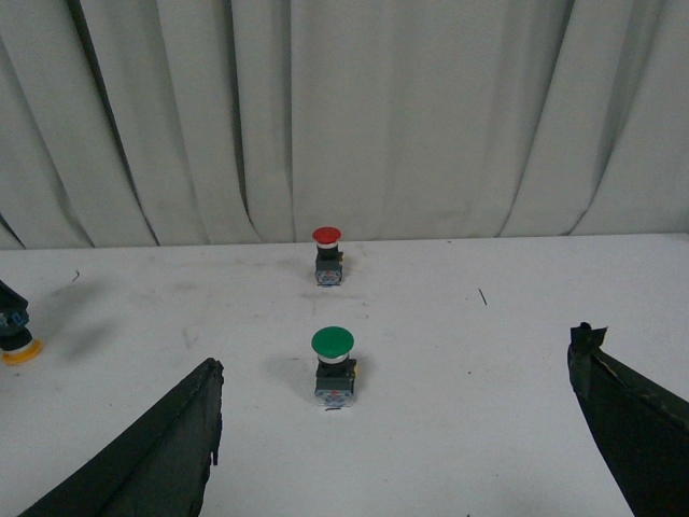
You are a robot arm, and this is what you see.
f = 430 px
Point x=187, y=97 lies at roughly 22 in from the camera.
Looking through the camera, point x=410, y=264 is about 25 in away.
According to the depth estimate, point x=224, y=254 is 27 in from the camera.
